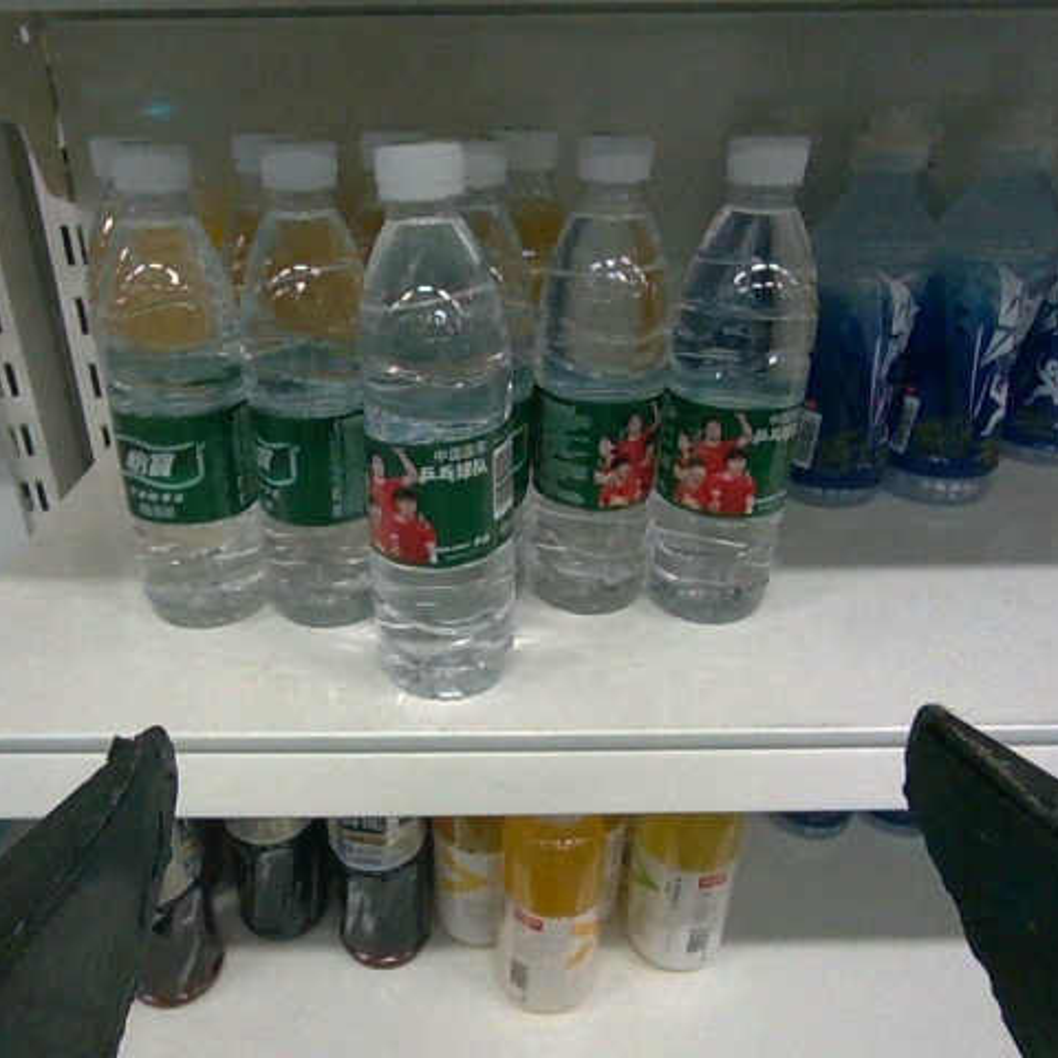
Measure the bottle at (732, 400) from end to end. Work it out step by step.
Actual span ≈ 22.1 cm
Endpoints: (698, 620), (774, 136)
Span in pixels = sqrt((774 - 698)^2 + (620 - 136)^2) = 490 px
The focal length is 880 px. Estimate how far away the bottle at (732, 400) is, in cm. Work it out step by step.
Distance from the camera = focal length * actual span / span in pixels = 880 * 22.1 / 490 = 39.7 cm
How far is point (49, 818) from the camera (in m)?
0.083
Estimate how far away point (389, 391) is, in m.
0.328
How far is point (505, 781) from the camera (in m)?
0.370
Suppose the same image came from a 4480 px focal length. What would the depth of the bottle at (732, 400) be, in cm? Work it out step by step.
Distance from the camera = focal length * actual span / span in pixels = 4480 * 22.1 / 490 = 202.1 cm
